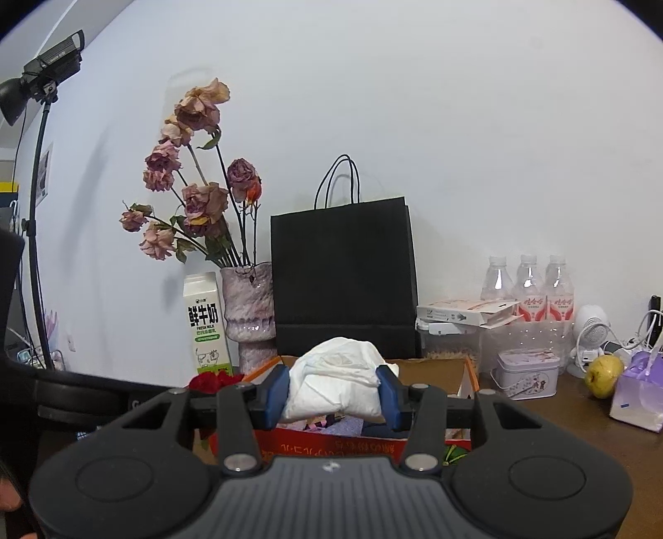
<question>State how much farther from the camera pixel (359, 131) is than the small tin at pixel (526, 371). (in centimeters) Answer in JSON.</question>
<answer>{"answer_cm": 16.3}</answer>
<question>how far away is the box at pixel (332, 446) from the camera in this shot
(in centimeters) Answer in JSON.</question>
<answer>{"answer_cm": 27.7}</answer>
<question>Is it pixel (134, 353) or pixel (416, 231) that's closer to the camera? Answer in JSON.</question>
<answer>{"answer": "pixel (416, 231)"}</answer>
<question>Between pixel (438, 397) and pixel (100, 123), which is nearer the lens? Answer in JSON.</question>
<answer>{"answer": "pixel (438, 397)"}</answer>
